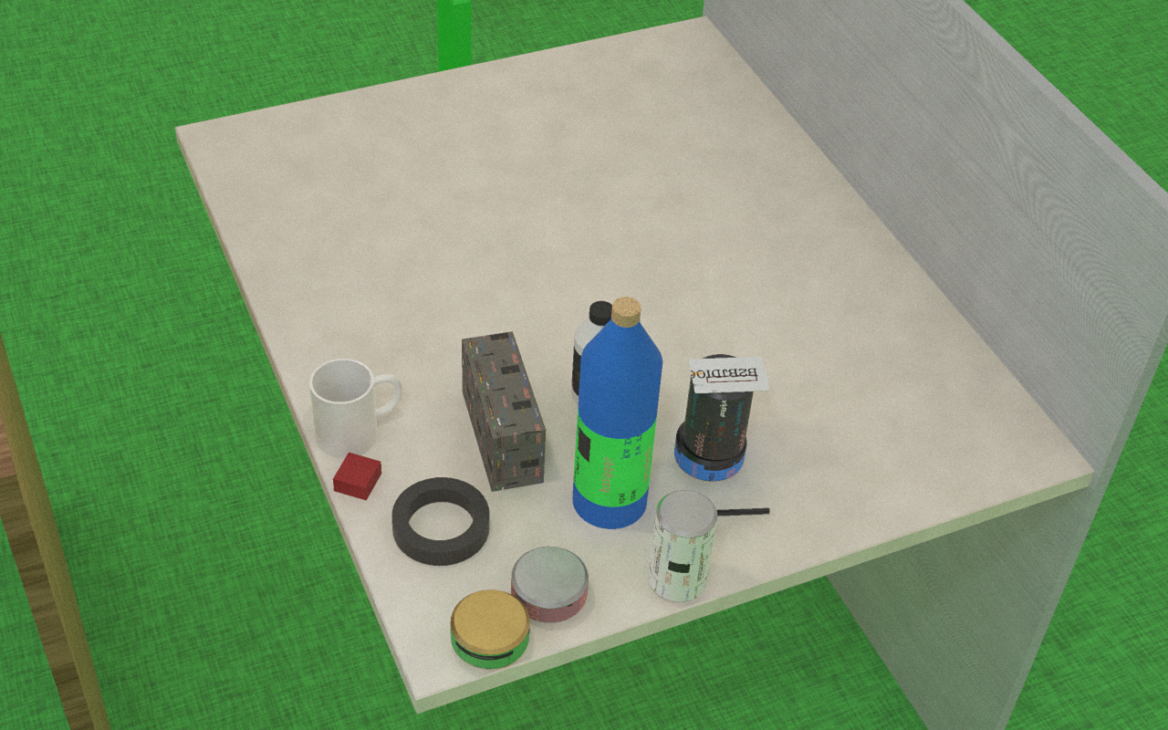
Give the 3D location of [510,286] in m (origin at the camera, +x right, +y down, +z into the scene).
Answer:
(-0.098, -0.104, 2.149)

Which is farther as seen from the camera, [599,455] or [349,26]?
[349,26]

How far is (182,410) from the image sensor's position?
2.963 m

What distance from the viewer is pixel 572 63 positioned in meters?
2.520

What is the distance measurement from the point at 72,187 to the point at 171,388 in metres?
0.653

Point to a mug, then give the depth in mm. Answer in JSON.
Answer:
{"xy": [350, 417], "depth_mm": 1875}

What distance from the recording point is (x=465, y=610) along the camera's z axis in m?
1.732

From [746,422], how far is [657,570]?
220 millimetres

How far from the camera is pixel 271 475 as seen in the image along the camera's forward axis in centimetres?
286.1

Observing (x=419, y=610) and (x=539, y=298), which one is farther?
(x=539, y=298)

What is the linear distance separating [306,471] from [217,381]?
0.287m

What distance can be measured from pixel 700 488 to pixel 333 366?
1.503 feet

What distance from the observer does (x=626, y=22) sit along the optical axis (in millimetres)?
3932

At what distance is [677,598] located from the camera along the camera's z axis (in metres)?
1.785

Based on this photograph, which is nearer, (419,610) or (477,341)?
(419,610)

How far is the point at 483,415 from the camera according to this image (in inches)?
73.54

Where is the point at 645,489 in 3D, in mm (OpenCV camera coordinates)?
(71, 143, 1849)

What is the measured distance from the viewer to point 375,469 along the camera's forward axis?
1883 millimetres
